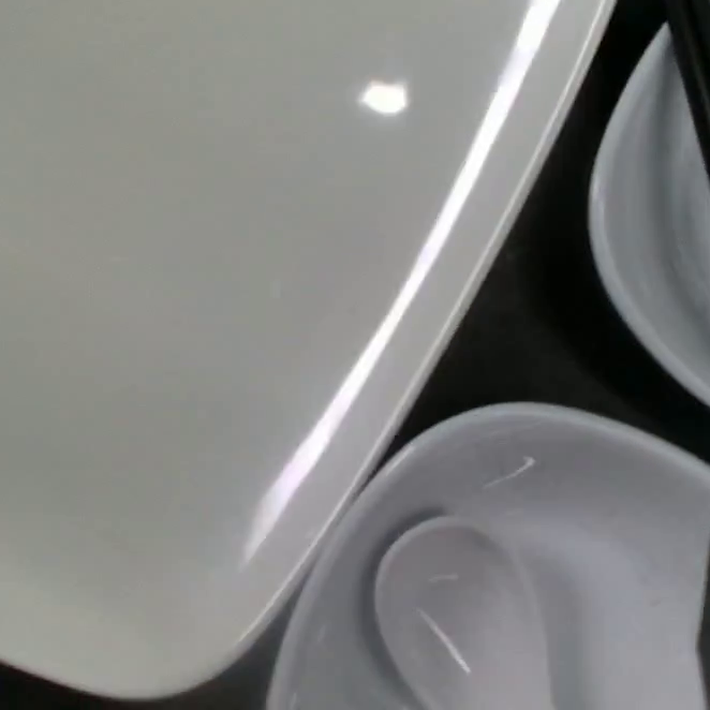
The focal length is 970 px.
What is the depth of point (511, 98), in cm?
23.3
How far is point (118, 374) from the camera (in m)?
0.240
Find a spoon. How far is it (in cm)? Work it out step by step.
Position in the image: (459, 620)
Endpoints: (378, 628), (537, 608)
Apparent size = sqrt((537 - 378)^2 + (628 - 608)^2) = 160 px
Physical size ≈ 4.0 cm
Depth = focal length * physical size / apparent size = 970 * 4.0 / 160 = 24.2 cm
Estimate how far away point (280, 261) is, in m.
0.241
